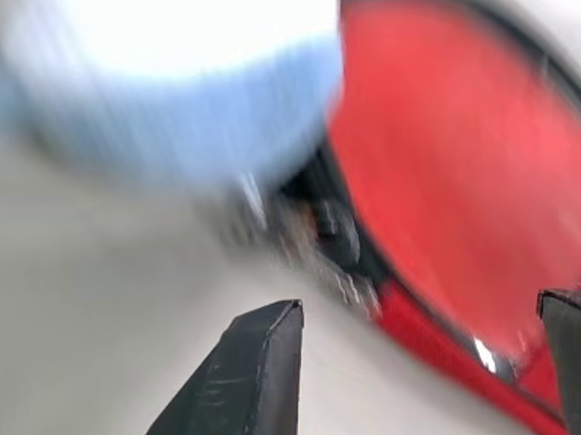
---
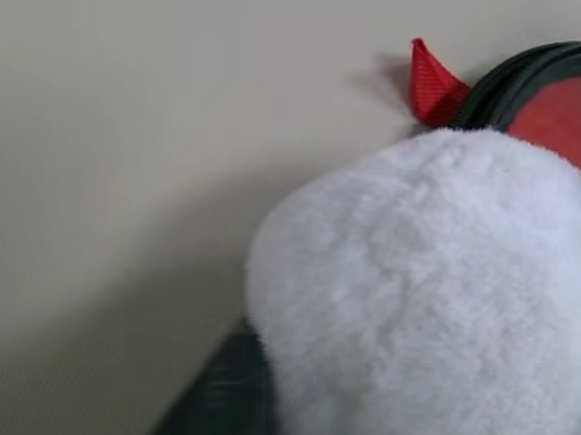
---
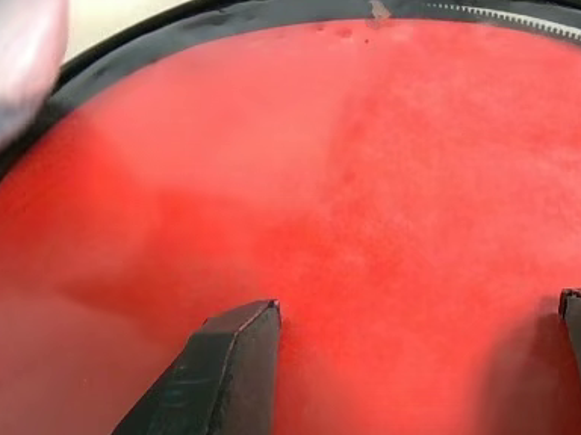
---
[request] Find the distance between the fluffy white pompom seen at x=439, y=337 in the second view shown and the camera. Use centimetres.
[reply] 6.5 cm
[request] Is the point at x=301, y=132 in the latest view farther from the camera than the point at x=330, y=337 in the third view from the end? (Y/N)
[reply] N
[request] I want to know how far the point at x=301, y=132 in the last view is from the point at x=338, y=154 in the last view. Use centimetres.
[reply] 1.1 cm
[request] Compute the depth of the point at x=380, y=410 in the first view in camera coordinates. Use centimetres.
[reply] 18.4 cm
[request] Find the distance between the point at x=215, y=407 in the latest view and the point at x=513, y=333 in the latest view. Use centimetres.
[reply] 6.0 cm
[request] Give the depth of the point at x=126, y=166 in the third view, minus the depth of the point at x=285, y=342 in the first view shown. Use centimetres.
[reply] 4.7 cm
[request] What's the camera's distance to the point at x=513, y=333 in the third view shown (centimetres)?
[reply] 10.4 cm
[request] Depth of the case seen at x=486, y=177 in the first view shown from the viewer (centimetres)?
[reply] 22.8 cm
